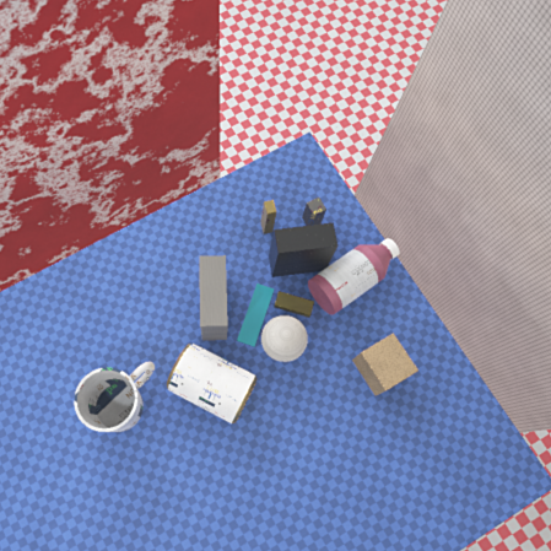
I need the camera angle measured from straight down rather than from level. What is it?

About 19 degrees

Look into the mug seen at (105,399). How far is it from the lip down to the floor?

About 3.8 inches

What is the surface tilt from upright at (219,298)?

About 90 degrees

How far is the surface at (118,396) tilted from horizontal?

About 0 degrees

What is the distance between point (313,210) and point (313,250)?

About 3.6 inches

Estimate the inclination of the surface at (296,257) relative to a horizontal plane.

About 89 degrees

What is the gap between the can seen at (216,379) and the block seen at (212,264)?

About 0.7 inches

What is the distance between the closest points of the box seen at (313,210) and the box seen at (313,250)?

About 1.4 inches

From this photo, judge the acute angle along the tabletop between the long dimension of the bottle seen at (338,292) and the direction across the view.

About 37 degrees

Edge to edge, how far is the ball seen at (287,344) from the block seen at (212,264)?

About 2.0 inches

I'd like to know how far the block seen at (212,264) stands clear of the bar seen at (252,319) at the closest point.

About 0.6 inches

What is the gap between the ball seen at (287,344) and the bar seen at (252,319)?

About 0.6 inches

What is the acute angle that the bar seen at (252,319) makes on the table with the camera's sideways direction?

About 72 degrees

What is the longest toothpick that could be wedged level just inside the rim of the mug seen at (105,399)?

About 2.9 inches

